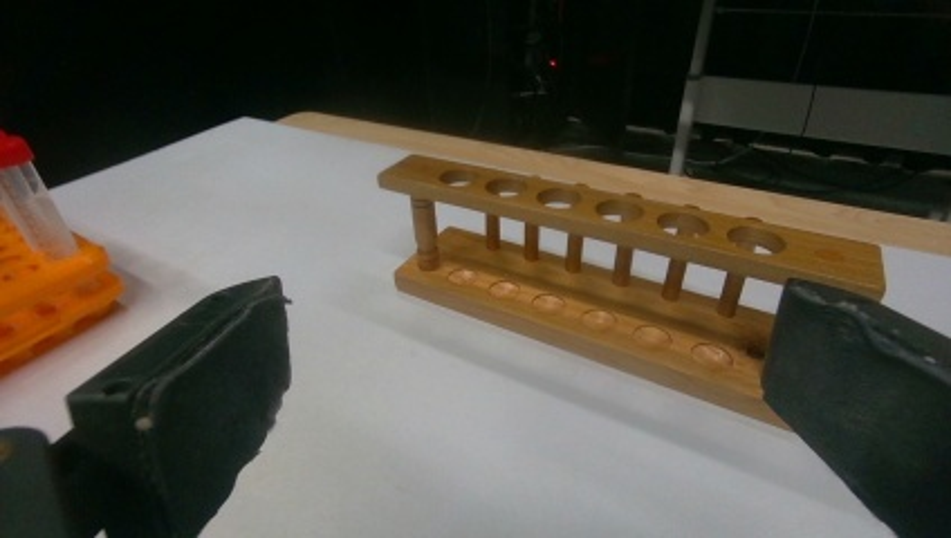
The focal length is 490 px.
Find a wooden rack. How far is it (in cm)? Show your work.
Location: (682, 337)
Edges: (602, 363), (639, 199)
Apparent size = sqrt((639 - 602)^2 + (363 - 199)^2) = 168 px
Actual size ≈ 9.0 cm
Depth = focal length * actual size / apparent size = 490 * 9.0 / 168 = 26.2 cm
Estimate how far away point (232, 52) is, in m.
1.232
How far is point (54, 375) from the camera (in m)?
0.281
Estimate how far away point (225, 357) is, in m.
0.068
